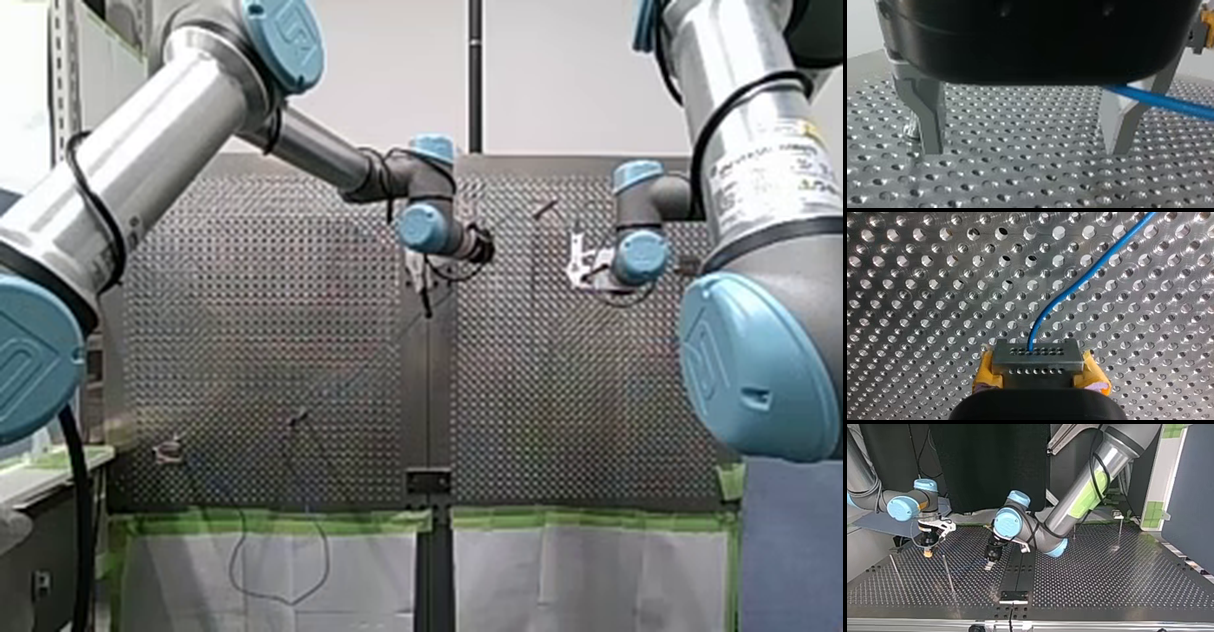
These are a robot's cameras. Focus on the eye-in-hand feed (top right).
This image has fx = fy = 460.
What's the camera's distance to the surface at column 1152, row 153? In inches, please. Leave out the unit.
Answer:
13.8
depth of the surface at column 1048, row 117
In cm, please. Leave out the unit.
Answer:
38.7
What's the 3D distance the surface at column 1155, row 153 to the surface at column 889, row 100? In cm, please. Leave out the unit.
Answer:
20.3
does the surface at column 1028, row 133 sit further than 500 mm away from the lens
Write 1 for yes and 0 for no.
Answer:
0
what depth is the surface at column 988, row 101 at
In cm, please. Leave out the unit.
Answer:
39.3
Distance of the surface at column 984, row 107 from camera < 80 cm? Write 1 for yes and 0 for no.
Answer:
1
